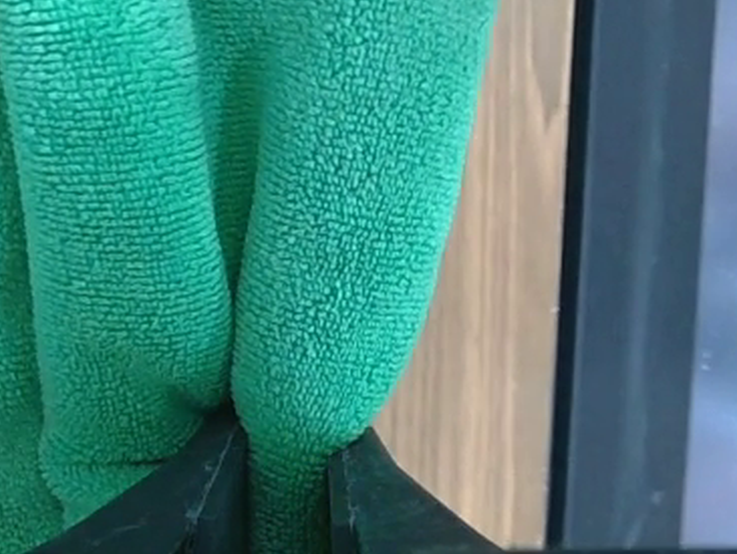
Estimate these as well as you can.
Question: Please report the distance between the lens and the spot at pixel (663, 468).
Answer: 36.5 cm

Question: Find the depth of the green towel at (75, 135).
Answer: 10.4 cm

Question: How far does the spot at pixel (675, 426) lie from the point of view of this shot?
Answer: 37.5 cm

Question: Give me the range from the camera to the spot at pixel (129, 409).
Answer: 11.6 cm

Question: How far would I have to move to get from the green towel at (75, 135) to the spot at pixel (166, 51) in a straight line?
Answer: 1.7 cm

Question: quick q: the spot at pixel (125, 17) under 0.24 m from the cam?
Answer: Yes

